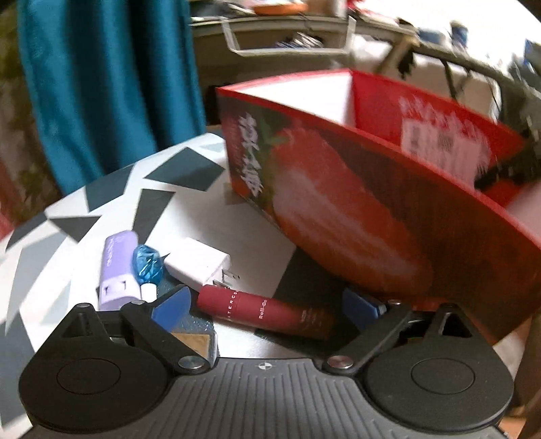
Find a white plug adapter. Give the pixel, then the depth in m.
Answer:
[200, 265], 0.196 m

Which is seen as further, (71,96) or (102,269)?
(71,96)

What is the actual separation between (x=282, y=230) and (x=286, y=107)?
0.123m

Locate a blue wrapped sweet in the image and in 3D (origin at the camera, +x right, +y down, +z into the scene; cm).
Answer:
(147, 263), at (-10.3, 2.9, 20.1)

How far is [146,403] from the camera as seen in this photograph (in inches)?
1.65

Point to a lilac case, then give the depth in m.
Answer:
(118,267), 0.195 m

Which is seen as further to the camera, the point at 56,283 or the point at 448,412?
the point at 56,283

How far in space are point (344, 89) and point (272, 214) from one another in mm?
225

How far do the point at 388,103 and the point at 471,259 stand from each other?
28.4 centimetres

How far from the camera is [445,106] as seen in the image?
0.222 m

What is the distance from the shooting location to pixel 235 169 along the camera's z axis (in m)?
0.272

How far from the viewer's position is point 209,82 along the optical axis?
1098mm

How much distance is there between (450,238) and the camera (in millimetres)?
95

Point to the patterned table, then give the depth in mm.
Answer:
(220, 233), 253 mm

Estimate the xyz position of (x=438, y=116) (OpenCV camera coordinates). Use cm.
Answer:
(20.9, -13.9, 23.7)

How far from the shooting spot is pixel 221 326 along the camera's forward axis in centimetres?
17.9

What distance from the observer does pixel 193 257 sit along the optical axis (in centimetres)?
20.2

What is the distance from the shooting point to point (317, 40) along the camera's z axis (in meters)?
0.606

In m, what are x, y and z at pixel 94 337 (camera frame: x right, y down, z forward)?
(-0.055, 0.034, 0.061)

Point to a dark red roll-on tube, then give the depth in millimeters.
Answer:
(267, 312), 163 millimeters

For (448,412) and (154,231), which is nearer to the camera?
(448,412)

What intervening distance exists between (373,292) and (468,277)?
3.17 inches
